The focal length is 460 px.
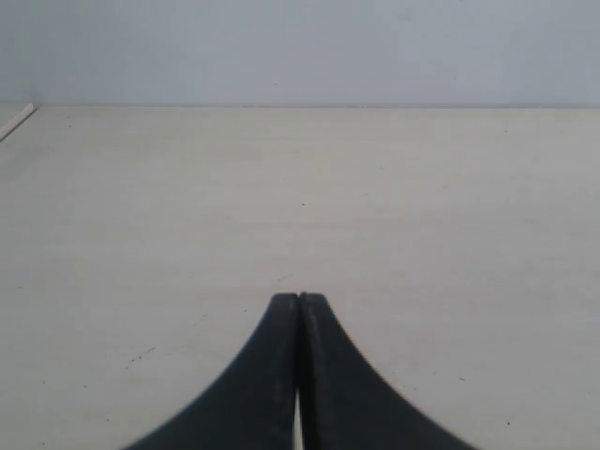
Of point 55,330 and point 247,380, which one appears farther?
point 55,330

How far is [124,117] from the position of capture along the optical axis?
0.644 m

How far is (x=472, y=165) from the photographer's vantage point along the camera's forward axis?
0.537 meters

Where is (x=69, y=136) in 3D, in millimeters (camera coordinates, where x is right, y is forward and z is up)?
(-292, 596, 87)

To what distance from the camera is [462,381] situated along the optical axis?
305 millimetres

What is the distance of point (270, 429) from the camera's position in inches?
2.45

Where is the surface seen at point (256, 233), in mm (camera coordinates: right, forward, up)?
(-39, 432, -28)

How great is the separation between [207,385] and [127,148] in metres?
0.359

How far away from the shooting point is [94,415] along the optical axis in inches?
11.30

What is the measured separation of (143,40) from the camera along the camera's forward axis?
61.4 cm

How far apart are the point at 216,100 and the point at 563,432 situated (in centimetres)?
56.0

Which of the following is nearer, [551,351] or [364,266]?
[551,351]

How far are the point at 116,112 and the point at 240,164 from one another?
0.237 metres

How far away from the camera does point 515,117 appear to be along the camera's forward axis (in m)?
0.644

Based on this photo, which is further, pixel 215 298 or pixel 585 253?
pixel 585 253

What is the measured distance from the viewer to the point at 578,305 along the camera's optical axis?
14.12 inches

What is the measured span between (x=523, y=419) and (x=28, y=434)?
29.8 cm
